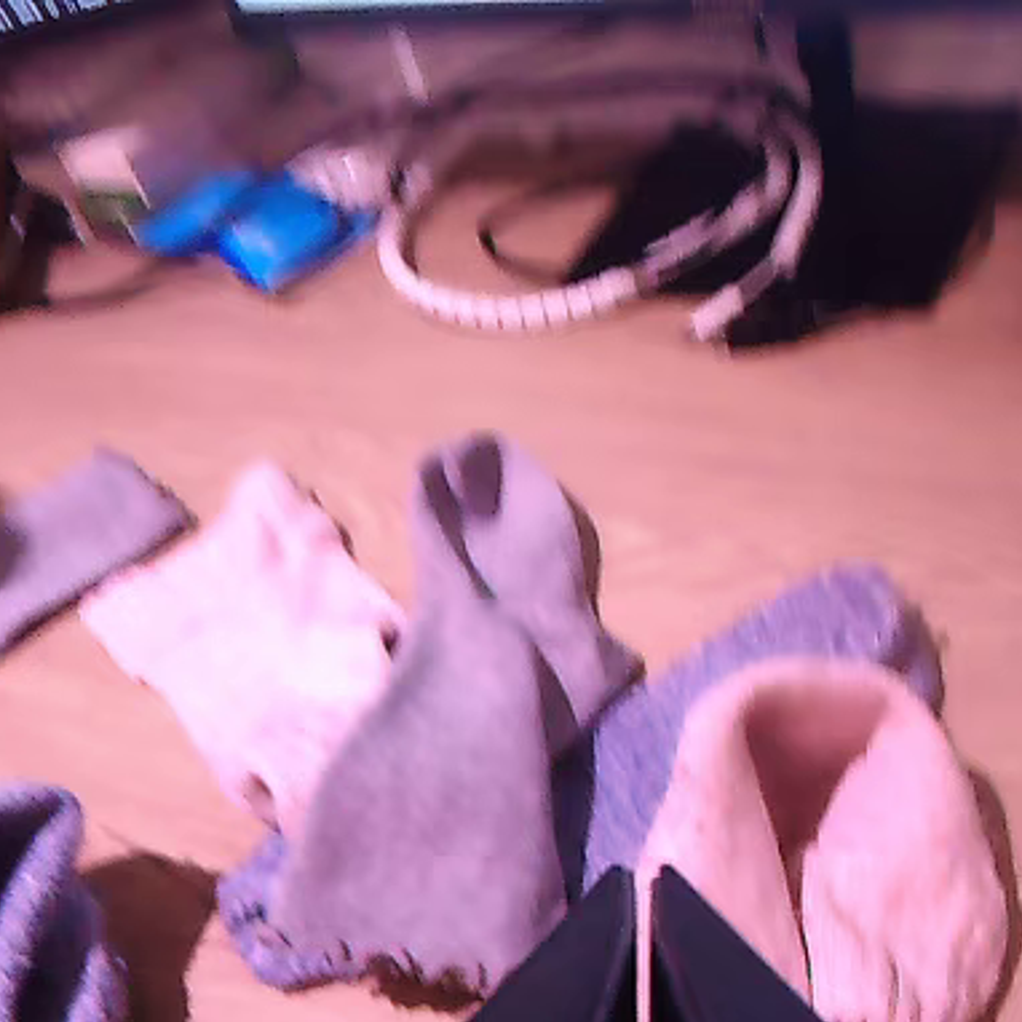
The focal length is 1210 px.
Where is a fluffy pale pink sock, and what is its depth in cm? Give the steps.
Position in the image: (258, 627)
Endpoints: (182, 721), (360, 567)
Size in pixels = sqrt((360 - 182)^2 + (721 - 567)^2) = 235 px
Physical size ≈ 8.7 cm
Distance from the camera = focal length * physical size / size in pixels = 1210 * 8.7 / 235 = 44.8 cm
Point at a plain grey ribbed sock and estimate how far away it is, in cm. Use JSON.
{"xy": [424, 868], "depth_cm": 31.8}
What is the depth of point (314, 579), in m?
0.47
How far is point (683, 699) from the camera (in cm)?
38.5
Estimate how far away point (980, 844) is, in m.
0.31
